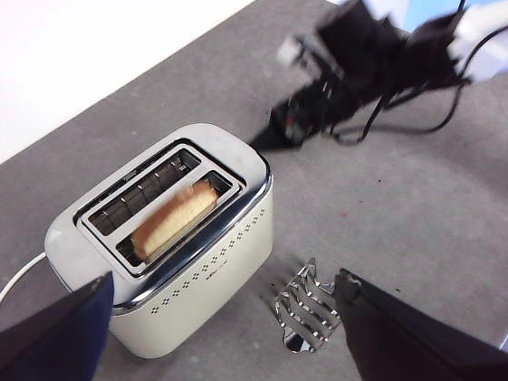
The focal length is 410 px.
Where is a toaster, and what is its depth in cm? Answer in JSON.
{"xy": [167, 295], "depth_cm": 41.8}
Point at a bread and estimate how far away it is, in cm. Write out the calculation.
Position in the image: (196, 198)
Edges: (134, 249), (211, 186)
Span in pixels = sqrt((211 - 134)**2 + (249 - 186)**2) = 99 px
Actual span ~ 10.7 cm
Distance from the camera = focal length * actual span / span in pixels = 410 * 10.7 / 99 = 44.3 cm
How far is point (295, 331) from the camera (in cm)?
53.4
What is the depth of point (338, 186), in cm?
66.2
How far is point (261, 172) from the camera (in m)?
0.465
